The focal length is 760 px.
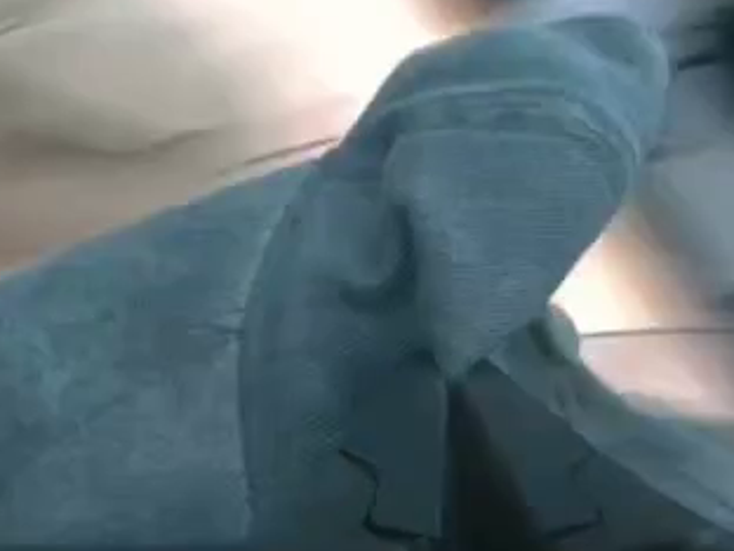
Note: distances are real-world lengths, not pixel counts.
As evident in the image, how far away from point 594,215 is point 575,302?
35.5cm

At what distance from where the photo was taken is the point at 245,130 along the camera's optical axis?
43.7 centimetres

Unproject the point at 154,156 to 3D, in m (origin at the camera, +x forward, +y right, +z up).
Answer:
(0.407, -0.113, 0.064)

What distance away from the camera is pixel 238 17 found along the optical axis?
487mm

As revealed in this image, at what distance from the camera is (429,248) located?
109 mm

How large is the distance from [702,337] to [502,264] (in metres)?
0.421

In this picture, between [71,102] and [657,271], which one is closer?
[71,102]

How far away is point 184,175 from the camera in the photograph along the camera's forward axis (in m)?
0.405

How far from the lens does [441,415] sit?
0.084m

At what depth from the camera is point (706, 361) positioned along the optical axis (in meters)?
0.470

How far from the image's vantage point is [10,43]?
1.364 feet

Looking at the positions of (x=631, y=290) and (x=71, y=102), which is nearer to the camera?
(x=71, y=102)

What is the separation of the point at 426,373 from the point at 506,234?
26 mm

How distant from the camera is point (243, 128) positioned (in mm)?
437

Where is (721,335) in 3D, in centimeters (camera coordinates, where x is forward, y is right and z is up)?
(48.8, 22.8, -3.8)

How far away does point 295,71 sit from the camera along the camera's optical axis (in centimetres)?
47.7

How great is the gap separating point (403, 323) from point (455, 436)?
0.087 feet

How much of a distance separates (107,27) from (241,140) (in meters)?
0.108

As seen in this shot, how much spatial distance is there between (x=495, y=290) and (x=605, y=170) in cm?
2.9

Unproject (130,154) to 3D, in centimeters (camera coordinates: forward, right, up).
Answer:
(40.3, -12.5, 6.4)
